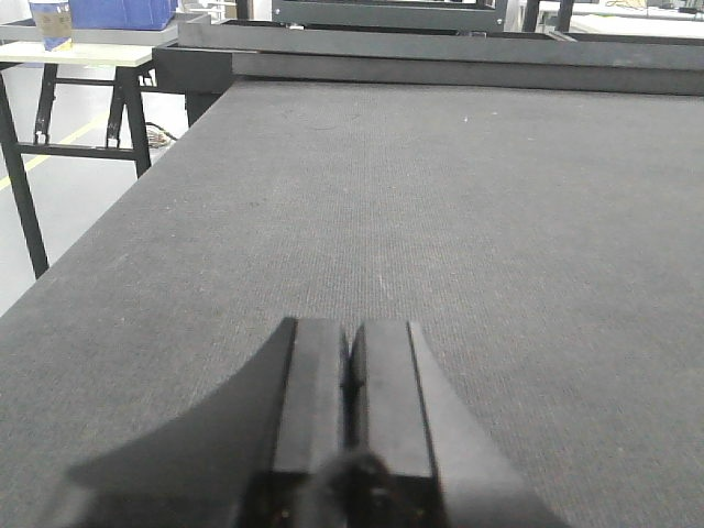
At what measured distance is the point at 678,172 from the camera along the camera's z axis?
606 millimetres

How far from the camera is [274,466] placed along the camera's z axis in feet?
0.236

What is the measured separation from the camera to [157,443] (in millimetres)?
71

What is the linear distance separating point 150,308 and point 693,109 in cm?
90.8

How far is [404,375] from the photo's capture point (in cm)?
9.7

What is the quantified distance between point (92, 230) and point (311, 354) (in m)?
0.403

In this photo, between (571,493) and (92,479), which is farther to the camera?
(571,493)

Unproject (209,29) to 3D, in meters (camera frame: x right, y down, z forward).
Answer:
(-0.225, -0.366, 0.947)

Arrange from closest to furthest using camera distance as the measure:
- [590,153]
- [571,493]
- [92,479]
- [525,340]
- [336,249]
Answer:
[92,479] < [571,493] < [525,340] < [336,249] < [590,153]

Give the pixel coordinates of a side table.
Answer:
(76,54)

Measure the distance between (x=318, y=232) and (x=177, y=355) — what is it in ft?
0.576

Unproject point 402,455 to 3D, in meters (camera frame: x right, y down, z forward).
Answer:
(0.009, 0.030, 0.076)

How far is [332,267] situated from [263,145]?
29.8 centimetres

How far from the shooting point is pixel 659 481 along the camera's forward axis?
0.238 metres

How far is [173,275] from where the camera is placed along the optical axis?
0.381 m

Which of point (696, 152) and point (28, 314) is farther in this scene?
point (696, 152)

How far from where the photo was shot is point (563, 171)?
59.3cm

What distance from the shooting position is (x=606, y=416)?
27.1 centimetres
